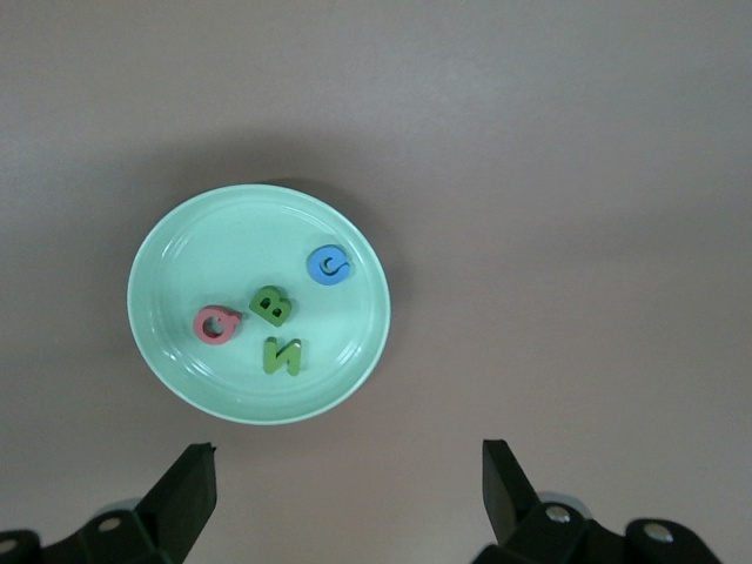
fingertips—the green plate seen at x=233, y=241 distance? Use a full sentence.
The Euclidean distance from the gripper fingertips to the green plate seen at x=233, y=241 is 233 millimeters.

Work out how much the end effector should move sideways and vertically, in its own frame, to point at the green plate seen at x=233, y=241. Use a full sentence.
The sideways and vertical offset from the gripper's axis to the green plate seen at x=233, y=241 is 100 millimeters left and 70 millimeters up.

